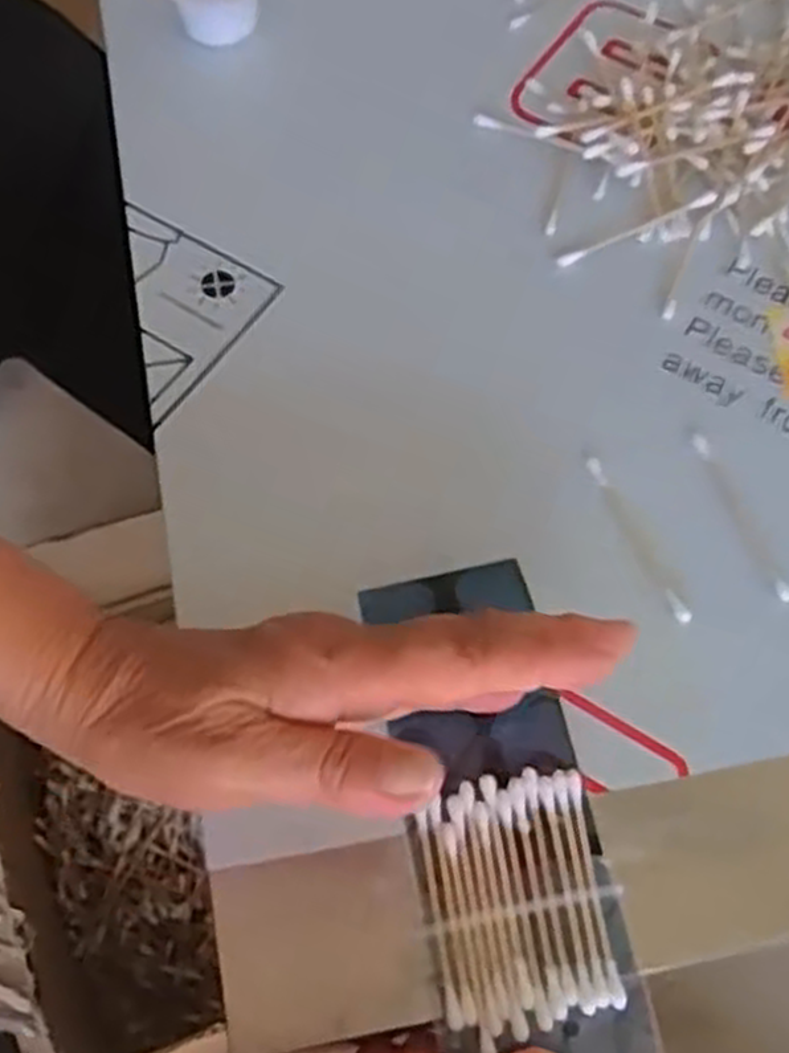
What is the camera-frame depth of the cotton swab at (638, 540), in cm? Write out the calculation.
Opposite edges: (586, 457), (689, 625)
Actual span parallel to the image plane ~ 7.2 cm
Span in pixels = sqrt((689 - 586)**2 + (625 - 457)**2) = 197 px
Focal length ~ 1040 px
Distance from the camera = focal length * actual span / span in pixels = 1040 * 7.2 / 197 = 38.0 cm
